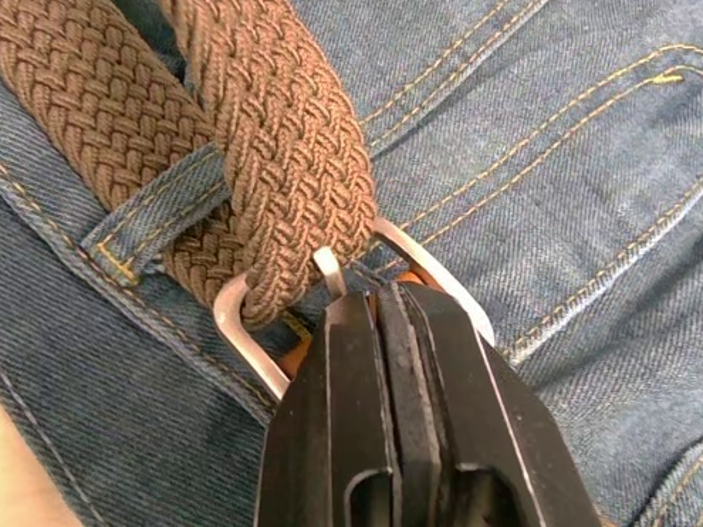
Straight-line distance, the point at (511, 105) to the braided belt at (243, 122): 3.1 inches.
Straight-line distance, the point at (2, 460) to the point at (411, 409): 3.4 inches.
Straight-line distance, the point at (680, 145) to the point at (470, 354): 4.4 inches.
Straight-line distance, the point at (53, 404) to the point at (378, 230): 2.8 inches.
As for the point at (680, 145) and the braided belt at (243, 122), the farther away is the point at (680, 145).
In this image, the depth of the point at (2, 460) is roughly 4.1 inches.
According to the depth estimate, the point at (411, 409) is 2.5 inches from the camera.
